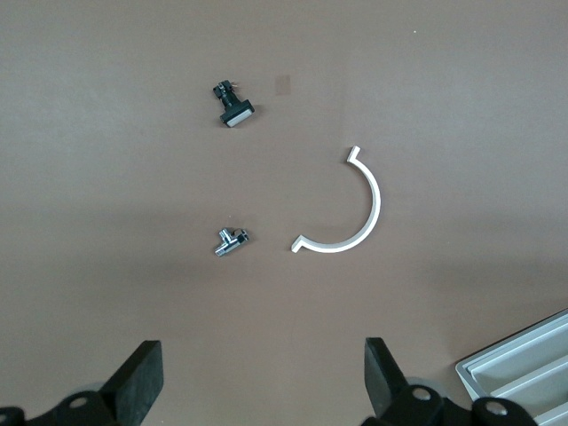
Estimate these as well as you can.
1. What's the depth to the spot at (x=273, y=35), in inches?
20.4
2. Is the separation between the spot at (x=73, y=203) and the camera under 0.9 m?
yes
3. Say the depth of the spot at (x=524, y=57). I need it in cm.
52.2
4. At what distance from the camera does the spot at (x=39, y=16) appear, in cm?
51.3
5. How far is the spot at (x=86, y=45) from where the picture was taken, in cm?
52.0
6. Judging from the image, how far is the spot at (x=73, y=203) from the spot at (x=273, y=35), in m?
0.419
